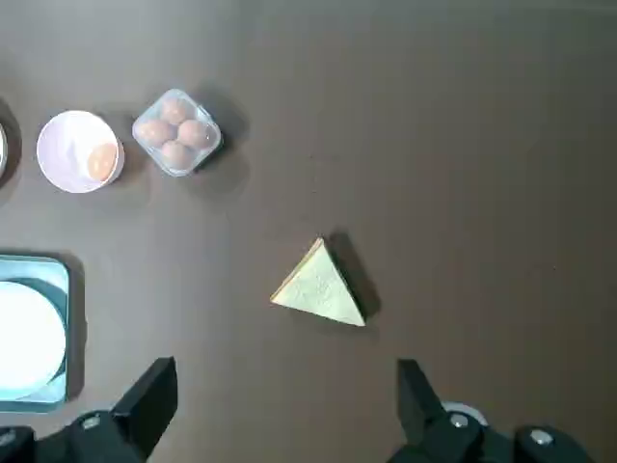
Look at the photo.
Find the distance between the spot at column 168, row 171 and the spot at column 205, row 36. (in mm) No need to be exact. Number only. 221
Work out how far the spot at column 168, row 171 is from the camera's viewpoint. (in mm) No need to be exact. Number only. 544
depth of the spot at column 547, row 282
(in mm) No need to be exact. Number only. 604
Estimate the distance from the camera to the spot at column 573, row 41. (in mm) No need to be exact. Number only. 582
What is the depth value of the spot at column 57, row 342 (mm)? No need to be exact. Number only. 581
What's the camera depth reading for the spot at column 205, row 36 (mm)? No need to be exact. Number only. 573
